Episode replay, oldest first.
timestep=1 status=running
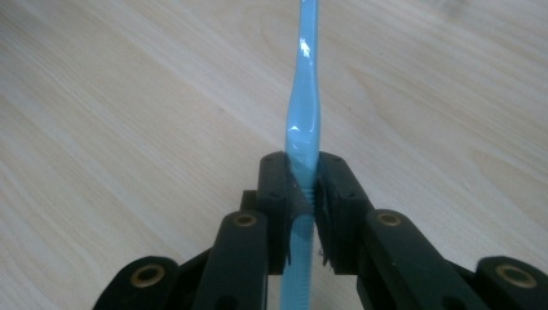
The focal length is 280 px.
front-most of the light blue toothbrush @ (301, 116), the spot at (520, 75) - the light blue toothbrush @ (301, 116)
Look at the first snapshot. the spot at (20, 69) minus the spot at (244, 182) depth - 3 cm
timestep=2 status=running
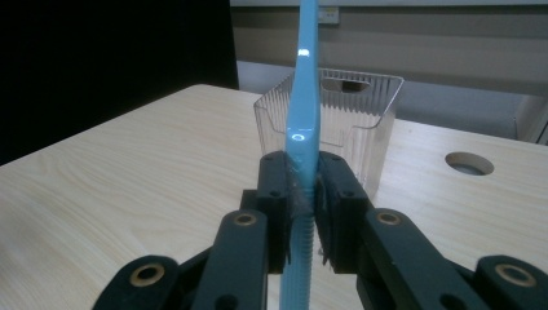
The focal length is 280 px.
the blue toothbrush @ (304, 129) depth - 9 cm
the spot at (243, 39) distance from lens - 172 cm
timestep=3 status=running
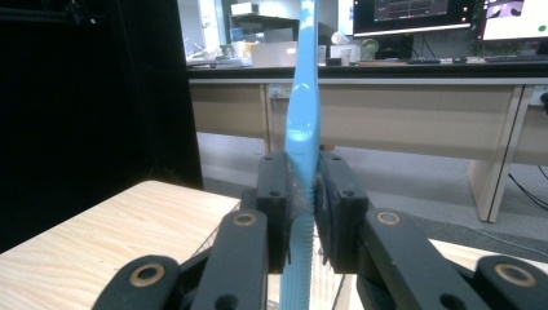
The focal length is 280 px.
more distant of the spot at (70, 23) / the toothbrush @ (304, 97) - the spot at (70, 23)
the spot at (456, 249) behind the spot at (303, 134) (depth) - 25 cm
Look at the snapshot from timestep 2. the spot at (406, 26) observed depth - 125 cm
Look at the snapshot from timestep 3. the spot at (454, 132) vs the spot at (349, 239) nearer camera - the spot at (349, 239)
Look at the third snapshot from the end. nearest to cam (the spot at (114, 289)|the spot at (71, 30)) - the spot at (114, 289)
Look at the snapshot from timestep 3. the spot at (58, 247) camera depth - 40 cm
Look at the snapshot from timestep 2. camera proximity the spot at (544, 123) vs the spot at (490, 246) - the spot at (490, 246)
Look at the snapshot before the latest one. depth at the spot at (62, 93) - 99 cm
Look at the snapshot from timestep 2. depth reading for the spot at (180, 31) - 136 cm
